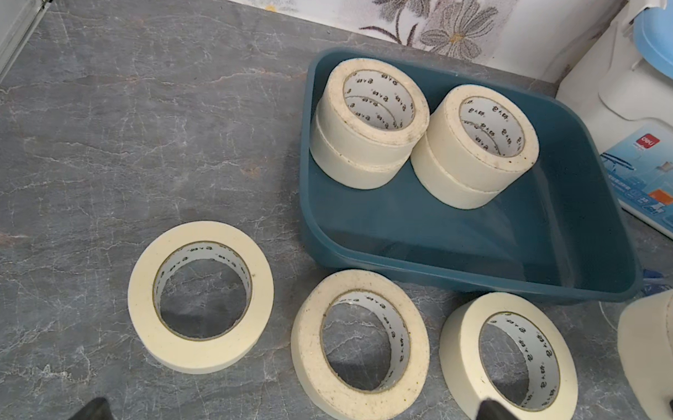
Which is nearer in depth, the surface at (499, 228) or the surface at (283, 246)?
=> the surface at (283, 246)
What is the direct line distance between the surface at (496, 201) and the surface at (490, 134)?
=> 7.7 cm
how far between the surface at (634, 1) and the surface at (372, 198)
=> 36.7 cm
